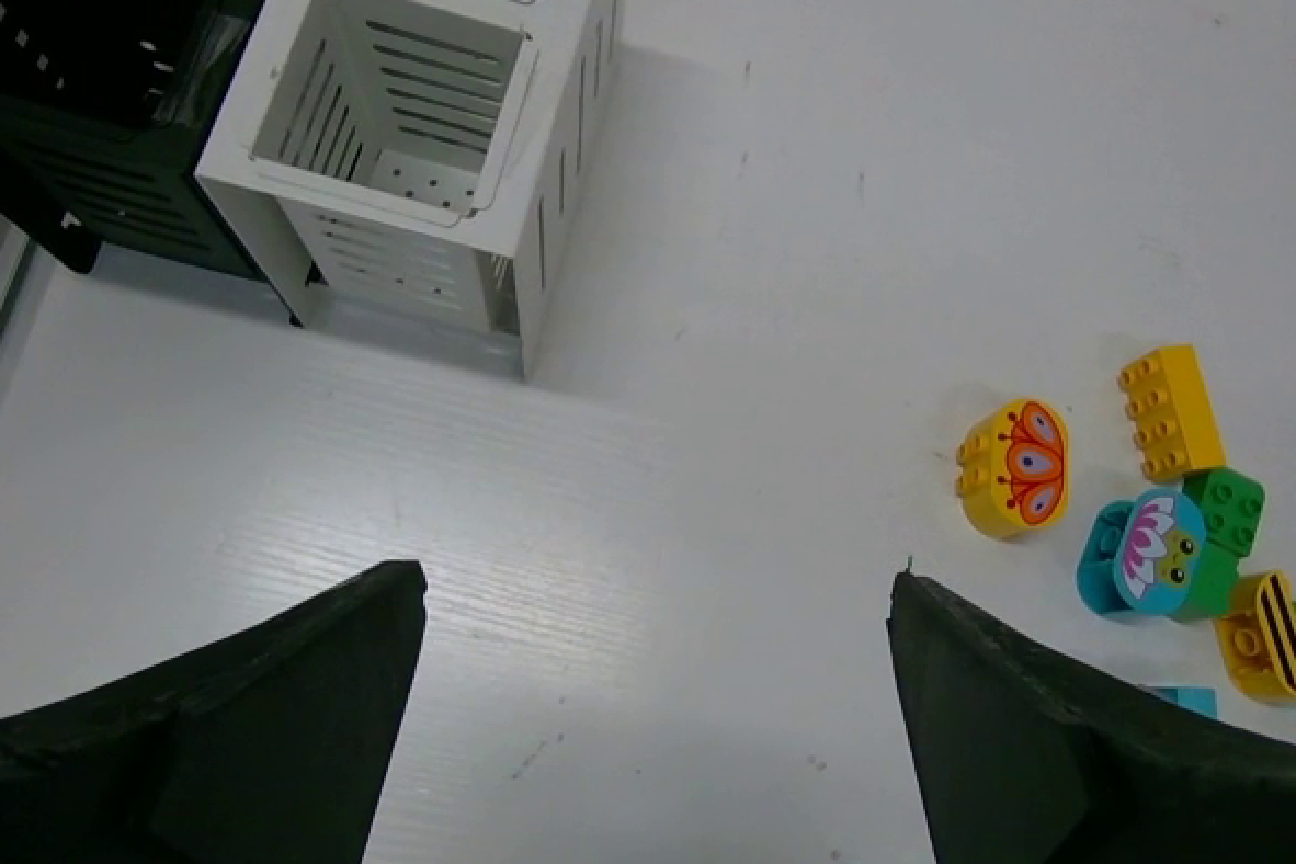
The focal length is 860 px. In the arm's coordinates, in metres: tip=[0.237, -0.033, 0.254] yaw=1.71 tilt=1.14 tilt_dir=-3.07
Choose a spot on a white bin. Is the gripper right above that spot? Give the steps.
White bin: pixel (406, 126)
Spot straight below the gripper: (591, 663)
Error right in the picture ≈ -0.091 m
Error up in the picture ≈ 0.227 m
Picture right, in the arm's axes = (cos(yaw), sin(yaw)) = (cos(1.71), sin(1.71)) = (-0.139, 0.990)
Picture up, in the arm's axes = (-sin(yaw), cos(yaw)) = (-0.990, -0.139)
Move = error right * picture right + error up * picture up = -0.091 * (-0.139, 0.990) + 0.227 * (-0.990, -0.139) = (-0.212, -0.122) m
New position = tip + move = (0.237, -0.033) + (-0.212, -0.122) = (0.025, -0.155) m
Length of the move = sqrt((-0.212)^2 + (-0.122)^2) = 0.245 m
Lined up (within 0.02 m)? 0.245 >= 0.02, so no
